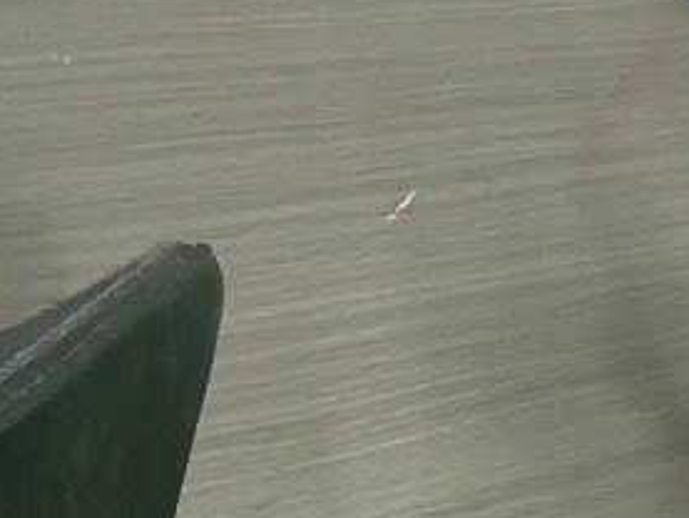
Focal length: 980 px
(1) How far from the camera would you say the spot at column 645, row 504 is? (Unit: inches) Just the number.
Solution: 16.4
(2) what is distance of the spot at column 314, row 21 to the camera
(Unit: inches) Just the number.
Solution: 20.3
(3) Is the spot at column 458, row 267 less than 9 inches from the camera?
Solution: no
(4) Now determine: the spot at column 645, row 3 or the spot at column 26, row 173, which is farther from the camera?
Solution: spot at column 645, row 3
